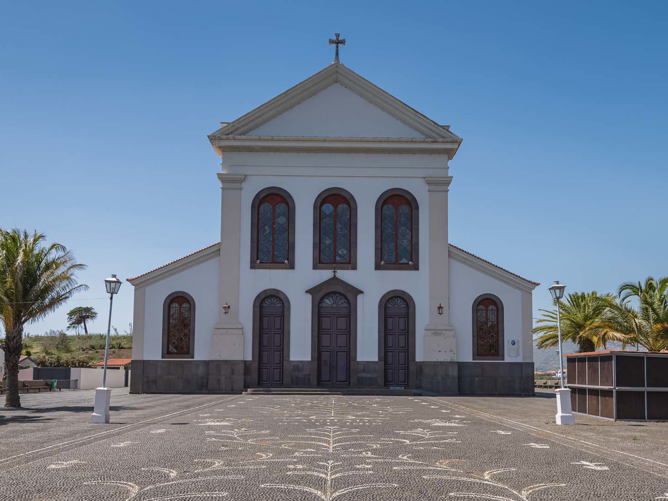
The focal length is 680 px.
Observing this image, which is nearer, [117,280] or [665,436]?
[665,436]

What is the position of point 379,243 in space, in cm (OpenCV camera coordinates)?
(196, -29, 2930)

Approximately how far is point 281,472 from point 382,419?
25.1ft

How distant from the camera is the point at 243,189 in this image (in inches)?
1160

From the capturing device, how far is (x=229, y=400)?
23524 mm

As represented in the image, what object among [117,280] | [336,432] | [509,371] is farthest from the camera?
[509,371]

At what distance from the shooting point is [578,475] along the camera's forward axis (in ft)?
29.3

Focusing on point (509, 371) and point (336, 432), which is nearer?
point (336, 432)

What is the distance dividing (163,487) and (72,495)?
0.98 meters

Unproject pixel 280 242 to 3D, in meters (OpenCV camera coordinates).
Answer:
(-2.29, -0.33, 29.42)

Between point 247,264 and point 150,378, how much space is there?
6.12m

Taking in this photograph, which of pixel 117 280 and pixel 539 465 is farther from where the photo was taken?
pixel 117 280

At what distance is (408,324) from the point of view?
28.6m

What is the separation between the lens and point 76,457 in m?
10.1

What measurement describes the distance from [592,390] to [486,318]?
10.9 m

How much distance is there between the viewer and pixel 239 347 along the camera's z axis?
1105 inches

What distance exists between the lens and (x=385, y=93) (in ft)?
97.5

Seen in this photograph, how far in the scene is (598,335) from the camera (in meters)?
30.2

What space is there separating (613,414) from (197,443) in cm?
1042

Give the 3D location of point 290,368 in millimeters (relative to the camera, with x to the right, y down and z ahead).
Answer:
(-1821, 4897, 28294)

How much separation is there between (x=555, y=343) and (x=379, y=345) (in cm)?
1197

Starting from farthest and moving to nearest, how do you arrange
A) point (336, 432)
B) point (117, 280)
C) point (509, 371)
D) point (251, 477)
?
point (509, 371), point (117, 280), point (336, 432), point (251, 477)

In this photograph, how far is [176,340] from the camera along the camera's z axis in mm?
28408
